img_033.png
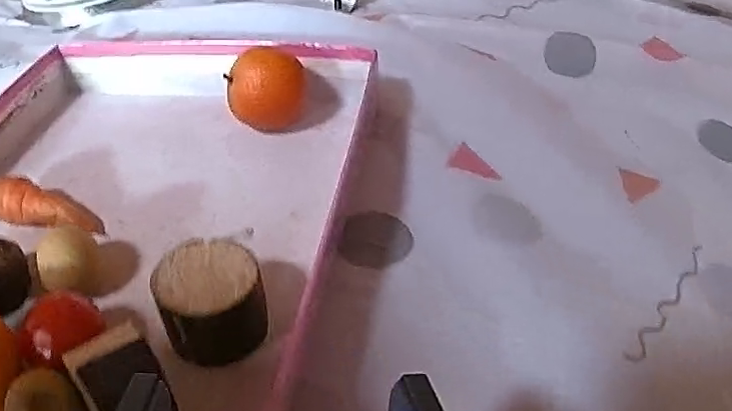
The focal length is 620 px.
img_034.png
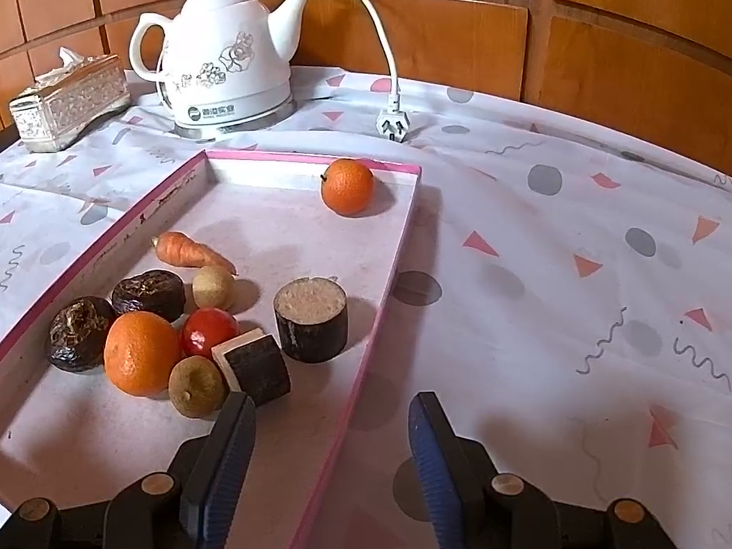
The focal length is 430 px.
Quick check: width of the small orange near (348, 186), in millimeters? 38 millimeters
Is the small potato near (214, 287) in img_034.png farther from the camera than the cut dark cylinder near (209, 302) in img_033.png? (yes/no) Yes
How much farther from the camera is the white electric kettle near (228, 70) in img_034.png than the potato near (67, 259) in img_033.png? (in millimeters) 189 millimeters
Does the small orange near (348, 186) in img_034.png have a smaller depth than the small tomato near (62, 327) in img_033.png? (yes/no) No
